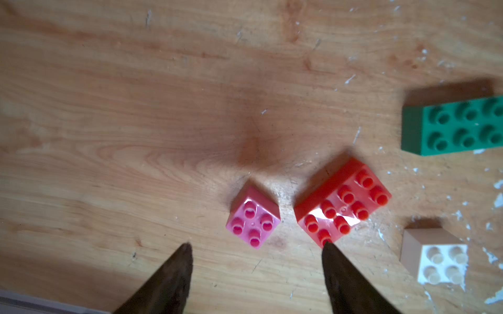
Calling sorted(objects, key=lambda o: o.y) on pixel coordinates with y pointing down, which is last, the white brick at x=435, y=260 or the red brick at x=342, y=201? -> the white brick
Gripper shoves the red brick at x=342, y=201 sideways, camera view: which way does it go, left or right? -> right
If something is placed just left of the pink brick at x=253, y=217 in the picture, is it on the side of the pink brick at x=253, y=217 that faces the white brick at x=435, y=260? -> no
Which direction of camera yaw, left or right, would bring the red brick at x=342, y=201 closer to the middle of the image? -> right
